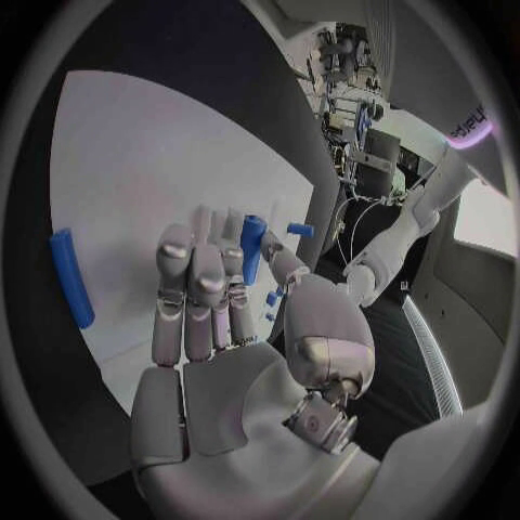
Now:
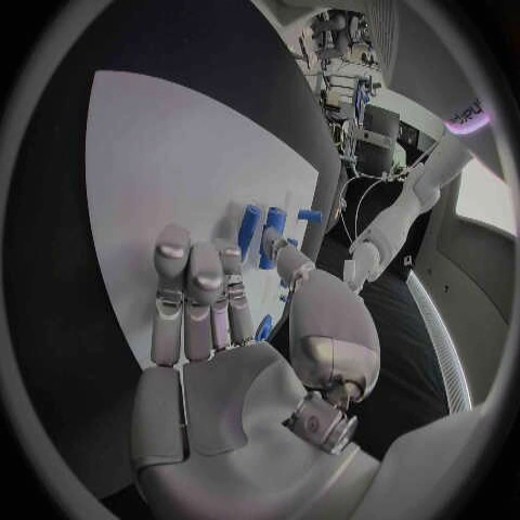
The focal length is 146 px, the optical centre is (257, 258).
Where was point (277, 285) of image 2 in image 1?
[264, 301]
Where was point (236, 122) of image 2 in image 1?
[222, 122]
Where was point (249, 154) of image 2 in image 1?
[235, 156]
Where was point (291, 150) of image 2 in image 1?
[284, 159]
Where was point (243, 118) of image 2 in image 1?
[230, 119]
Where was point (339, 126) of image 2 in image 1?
[341, 148]
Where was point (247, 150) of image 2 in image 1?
[232, 151]
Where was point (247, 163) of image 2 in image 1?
[232, 165]
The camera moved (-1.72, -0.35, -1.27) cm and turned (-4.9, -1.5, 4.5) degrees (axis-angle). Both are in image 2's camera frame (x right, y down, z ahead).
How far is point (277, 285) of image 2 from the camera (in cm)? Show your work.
In image 1: (264, 301)
Lens distortion: too large to triangulate
Depth by eye ≈ 32.4 cm
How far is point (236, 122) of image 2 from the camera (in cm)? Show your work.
In image 1: (222, 122)
Lens distortion: too large to triangulate
Depth by eye ≈ 11.1 cm
